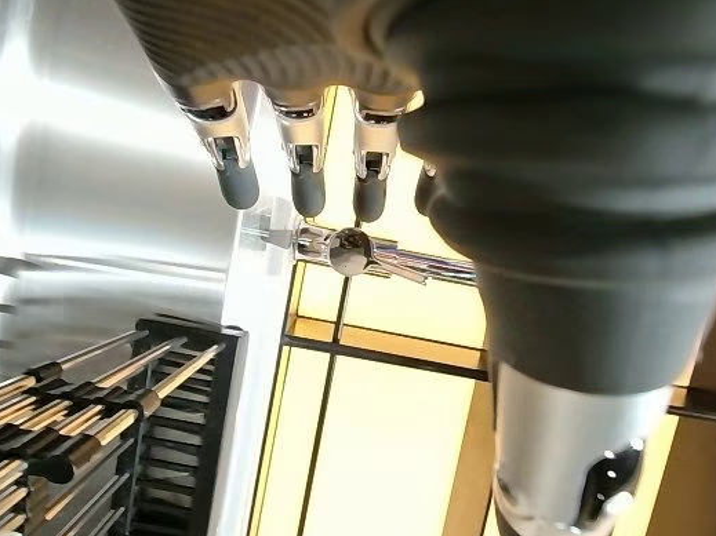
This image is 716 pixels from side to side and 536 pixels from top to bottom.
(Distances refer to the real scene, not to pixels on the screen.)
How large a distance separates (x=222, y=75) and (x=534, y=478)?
100 mm

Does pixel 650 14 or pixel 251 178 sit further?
pixel 251 178

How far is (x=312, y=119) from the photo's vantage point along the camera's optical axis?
0.493ft

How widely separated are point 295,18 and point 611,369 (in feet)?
0.238

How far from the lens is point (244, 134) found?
5.98 inches

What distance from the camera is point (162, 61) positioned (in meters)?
0.091

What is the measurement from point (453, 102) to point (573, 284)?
0.028 metres

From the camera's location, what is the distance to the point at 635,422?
67 mm

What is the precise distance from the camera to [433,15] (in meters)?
0.054

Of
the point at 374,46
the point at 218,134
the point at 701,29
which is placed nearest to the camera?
the point at 701,29

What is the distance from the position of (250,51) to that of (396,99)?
56 mm

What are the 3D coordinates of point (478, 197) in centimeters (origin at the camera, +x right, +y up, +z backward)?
(1.6, 1.0, -6.1)

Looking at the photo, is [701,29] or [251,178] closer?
[701,29]

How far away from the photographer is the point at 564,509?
0.251ft

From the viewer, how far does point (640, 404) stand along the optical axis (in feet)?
0.216

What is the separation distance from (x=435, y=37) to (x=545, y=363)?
0.158 ft

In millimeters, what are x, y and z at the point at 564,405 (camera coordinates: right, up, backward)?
(32, -22, -68)

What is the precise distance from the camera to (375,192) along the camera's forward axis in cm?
19.8

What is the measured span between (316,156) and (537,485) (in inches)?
5.43

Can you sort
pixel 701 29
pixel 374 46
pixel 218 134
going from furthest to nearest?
pixel 218 134 > pixel 374 46 > pixel 701 29

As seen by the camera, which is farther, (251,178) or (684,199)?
(251,178)

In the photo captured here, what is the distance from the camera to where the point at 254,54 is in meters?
0.085

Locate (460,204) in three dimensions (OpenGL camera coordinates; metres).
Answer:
(0.015, 0.009, -0.064)
